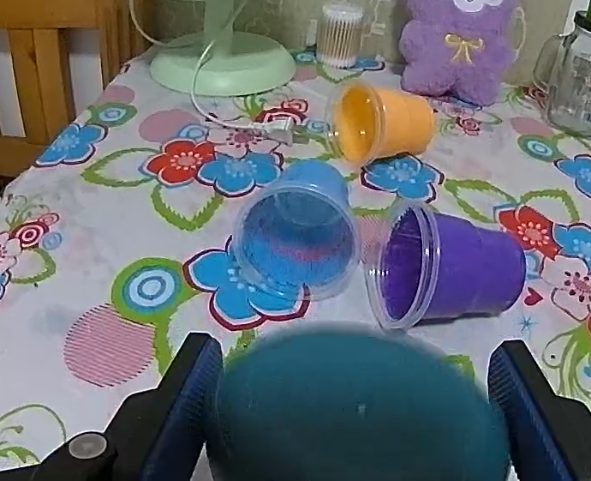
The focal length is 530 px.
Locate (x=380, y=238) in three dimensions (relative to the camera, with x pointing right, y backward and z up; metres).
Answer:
(0.063, -0.385, 0.001)

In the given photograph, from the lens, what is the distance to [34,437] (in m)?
0.239

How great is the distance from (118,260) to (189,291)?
0.059m

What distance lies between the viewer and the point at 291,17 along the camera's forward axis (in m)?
0.656

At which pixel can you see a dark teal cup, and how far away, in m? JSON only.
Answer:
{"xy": [355, 475], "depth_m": 0.081}

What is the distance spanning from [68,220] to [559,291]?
1.214 ft

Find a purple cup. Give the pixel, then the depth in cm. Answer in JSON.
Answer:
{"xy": [445, 265], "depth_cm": 28.0}

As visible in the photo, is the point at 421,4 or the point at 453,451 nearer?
the point at 453,451

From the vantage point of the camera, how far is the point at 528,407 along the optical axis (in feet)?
0.288

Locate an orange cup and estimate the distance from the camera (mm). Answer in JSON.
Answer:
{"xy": [381, 121], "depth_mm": 411}

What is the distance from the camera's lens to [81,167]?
0.431 m

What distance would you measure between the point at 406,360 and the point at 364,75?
22.84 inches

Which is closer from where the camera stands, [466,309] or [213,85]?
[466,309]

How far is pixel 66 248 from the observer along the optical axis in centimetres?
35.2

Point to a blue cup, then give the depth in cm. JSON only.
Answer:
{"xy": [300, 231], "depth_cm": 36.1}

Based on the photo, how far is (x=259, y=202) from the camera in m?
0.316

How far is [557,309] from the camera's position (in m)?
0.336

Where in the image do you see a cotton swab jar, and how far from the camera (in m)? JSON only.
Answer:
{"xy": [343, 33], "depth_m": 0.618}

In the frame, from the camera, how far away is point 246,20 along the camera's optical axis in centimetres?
66.3

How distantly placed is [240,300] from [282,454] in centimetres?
24.7

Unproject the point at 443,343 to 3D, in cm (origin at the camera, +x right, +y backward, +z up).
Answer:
(9.0, -31.2, -6.4)

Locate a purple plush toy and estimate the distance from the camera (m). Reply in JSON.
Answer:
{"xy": [458, 16], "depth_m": 0.536}

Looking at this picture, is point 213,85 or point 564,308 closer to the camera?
point 564,308
